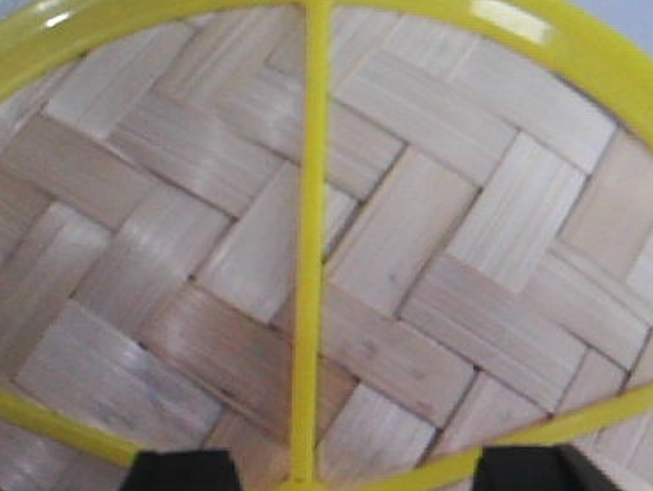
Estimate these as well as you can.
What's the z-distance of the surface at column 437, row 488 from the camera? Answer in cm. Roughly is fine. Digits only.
15
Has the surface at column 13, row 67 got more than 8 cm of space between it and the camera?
Yep.
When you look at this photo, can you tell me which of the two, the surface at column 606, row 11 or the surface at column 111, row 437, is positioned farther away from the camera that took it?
surface at column 606, row 11
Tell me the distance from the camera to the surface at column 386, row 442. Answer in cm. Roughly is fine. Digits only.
15
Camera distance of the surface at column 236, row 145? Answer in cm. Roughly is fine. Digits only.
16
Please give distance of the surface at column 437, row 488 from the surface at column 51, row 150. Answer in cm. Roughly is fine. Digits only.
9
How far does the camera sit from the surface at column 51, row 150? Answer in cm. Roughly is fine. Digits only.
16
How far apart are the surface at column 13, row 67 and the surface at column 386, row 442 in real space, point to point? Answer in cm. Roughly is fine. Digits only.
10
